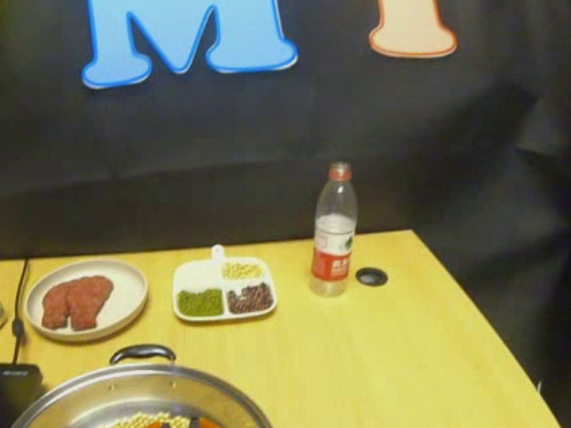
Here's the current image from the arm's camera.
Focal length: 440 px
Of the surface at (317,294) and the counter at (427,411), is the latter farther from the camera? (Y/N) N
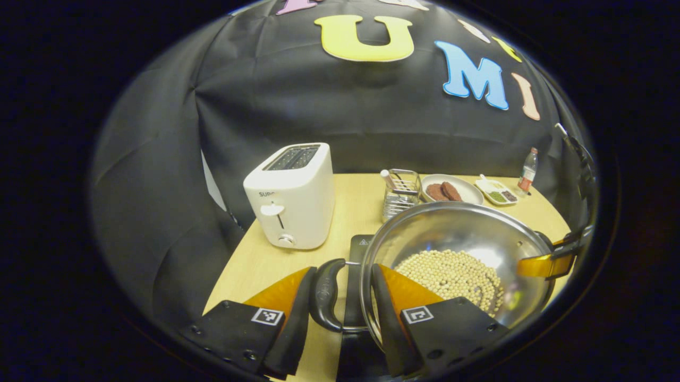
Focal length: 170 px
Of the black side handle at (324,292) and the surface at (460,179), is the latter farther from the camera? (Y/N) Y
